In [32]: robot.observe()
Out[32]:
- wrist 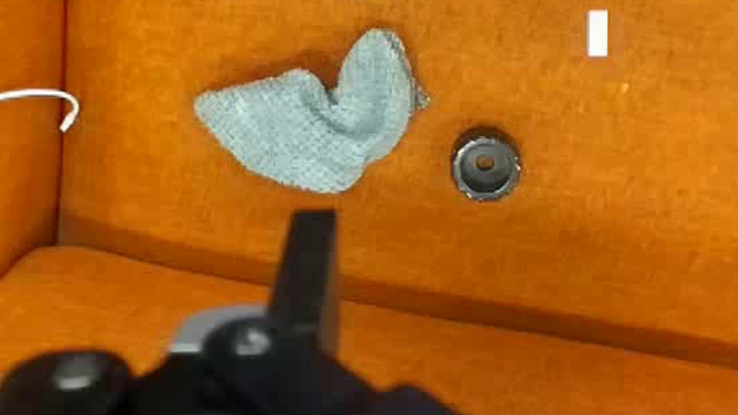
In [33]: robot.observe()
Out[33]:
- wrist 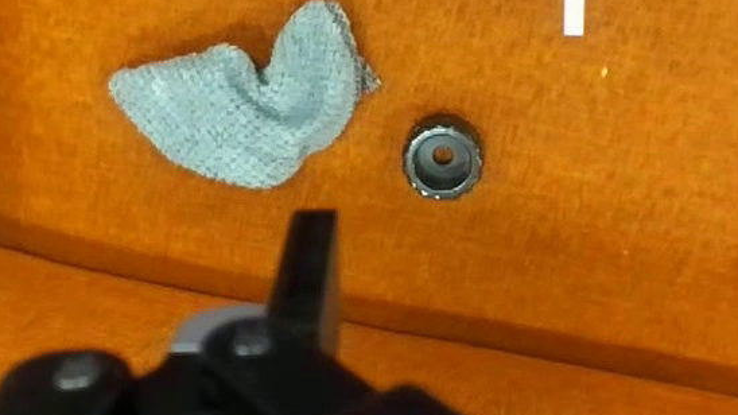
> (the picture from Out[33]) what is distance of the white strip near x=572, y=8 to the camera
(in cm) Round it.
Close to 72 cm.
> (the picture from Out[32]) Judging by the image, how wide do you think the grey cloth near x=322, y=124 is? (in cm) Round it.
I'd estimate 11 cm.
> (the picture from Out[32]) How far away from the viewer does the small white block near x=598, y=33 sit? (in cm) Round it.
Roughly 83 cm from the viewpoint.
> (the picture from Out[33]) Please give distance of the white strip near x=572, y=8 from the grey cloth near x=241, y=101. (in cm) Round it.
Roughly 25 cm.
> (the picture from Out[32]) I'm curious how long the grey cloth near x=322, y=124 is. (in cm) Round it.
It measures roughly 17 cm.
